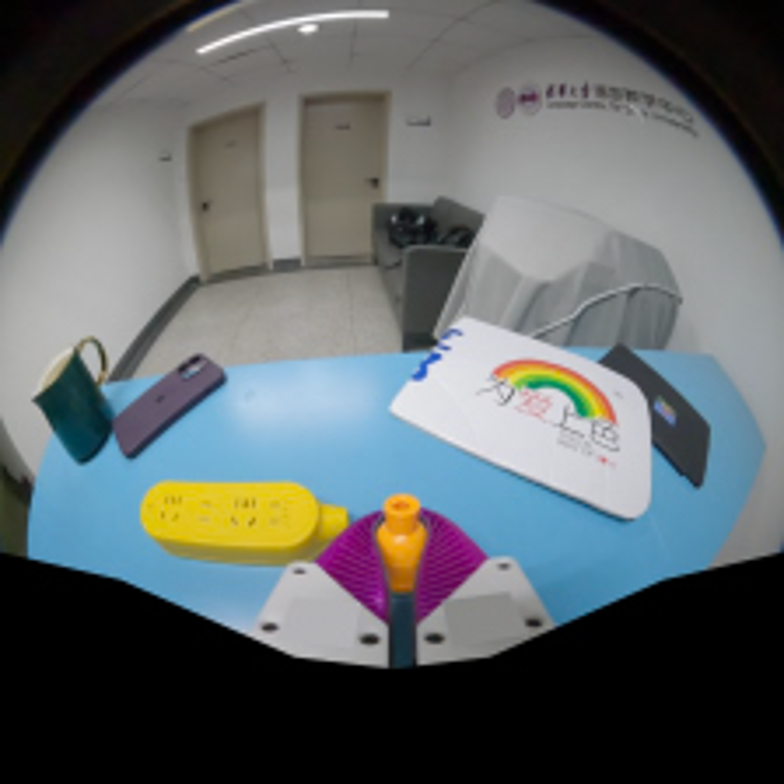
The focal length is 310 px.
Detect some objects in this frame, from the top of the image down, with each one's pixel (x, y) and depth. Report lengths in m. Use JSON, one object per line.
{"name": "beige door", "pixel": [341, 138], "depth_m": 2.345}
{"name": "beige door", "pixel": [229, 215], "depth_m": 2.649}
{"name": "black bag", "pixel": [407, 229], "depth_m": 2.240}
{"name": "black bag", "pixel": [460, 236], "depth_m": 1.842}
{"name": "gray sofa", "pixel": [418, 281], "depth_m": 1.529}
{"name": "gray fabric cover", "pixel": [614, 288], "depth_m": 0.579}
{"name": "purple smartphone", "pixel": [194, 379], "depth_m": 0.312}
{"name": "white rainbow board", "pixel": [554, 418], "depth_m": 0.287}
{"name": "yellow power strip", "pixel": [225, 523], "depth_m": 0.173}

